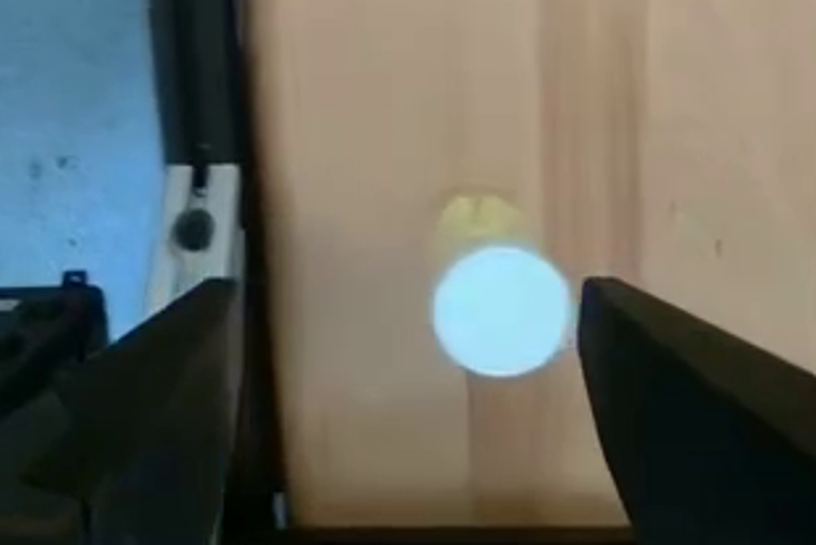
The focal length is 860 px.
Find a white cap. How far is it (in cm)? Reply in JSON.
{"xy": [504, 296], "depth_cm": 16.1}
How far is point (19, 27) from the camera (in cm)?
87.5
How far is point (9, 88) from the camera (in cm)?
89.3
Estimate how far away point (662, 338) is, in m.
0.09
